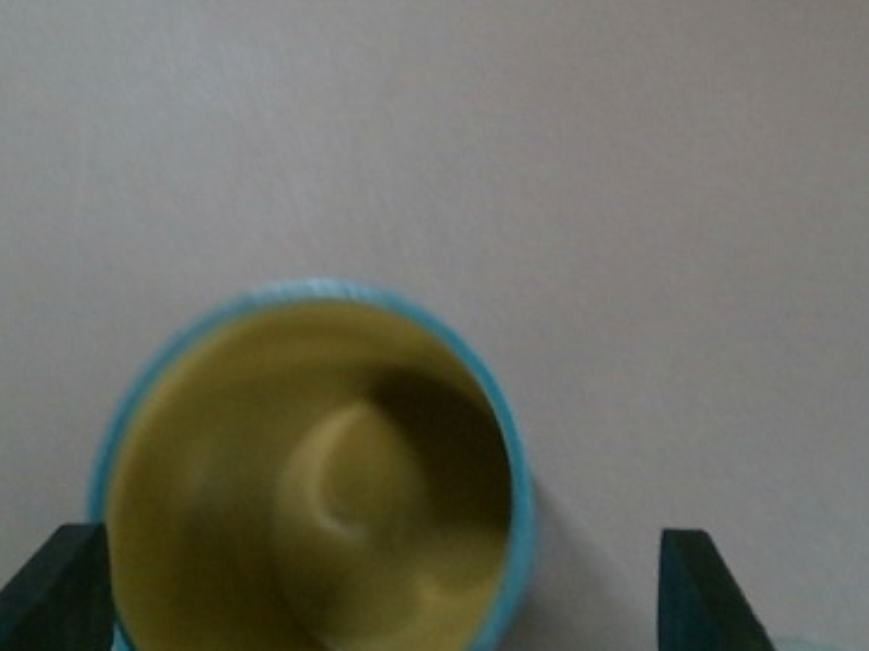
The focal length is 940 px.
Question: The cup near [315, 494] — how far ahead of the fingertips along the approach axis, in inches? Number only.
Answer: 3.8

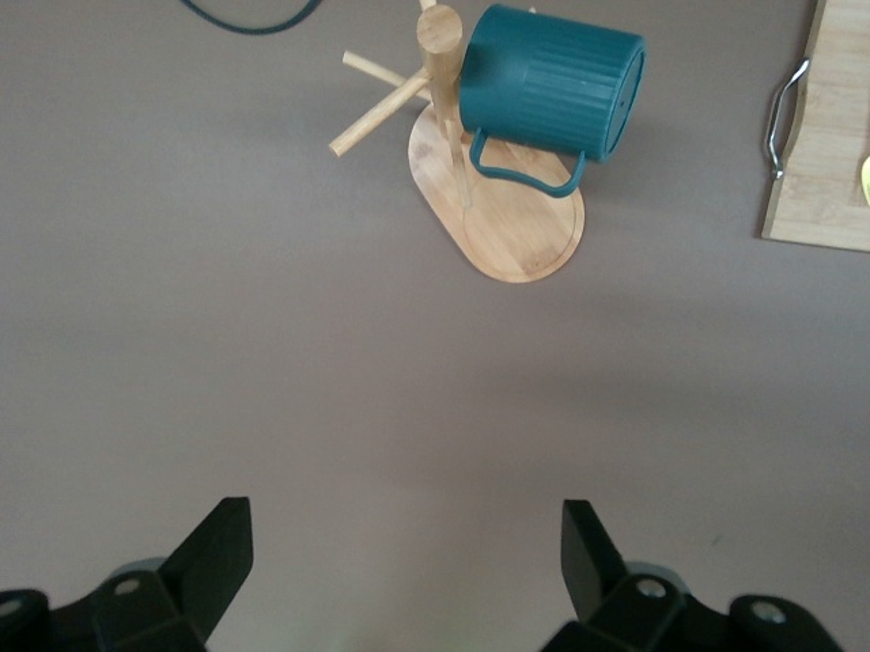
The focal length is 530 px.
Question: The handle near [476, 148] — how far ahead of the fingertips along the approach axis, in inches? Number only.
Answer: 7.9

